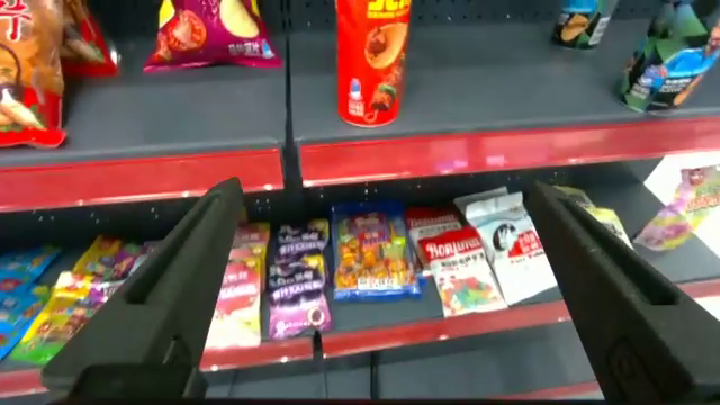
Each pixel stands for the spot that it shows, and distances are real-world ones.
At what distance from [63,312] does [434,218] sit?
0.733 metres

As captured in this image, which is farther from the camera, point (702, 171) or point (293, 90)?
point (702, 171)

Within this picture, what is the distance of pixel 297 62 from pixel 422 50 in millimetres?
174

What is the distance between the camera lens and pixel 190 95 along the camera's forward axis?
16.58 inches

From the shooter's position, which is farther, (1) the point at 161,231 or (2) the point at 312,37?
(1) the point at 161,231

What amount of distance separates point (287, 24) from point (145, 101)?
25.3 centimetres

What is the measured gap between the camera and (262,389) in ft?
3.126

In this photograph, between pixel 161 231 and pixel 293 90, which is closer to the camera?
pixel 293 90

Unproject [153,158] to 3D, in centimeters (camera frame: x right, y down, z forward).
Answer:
(-19.2, -4.9, 34.0)

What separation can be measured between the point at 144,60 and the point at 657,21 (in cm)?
61.2

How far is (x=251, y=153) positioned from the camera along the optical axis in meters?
0.346

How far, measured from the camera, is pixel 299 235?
77.6 cm

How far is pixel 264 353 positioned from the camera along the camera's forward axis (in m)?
0.638

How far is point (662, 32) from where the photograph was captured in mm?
382

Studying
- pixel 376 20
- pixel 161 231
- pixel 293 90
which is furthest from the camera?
pixel 161 231

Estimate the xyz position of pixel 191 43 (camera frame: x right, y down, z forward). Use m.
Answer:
(-0.203, -0.202, 0.440)

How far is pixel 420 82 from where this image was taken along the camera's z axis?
0.437m

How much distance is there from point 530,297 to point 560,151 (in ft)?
1.358

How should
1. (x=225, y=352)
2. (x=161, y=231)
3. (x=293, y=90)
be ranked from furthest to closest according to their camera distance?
(x=161, y=231) > (x=225, y=352) > (x=293, y=90)

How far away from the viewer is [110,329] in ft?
0.231

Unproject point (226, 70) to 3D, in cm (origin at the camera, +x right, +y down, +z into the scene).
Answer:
(-17.0, -17.9, 46.7)

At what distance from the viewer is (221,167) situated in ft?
1.137

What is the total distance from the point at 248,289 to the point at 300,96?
396 millimetres
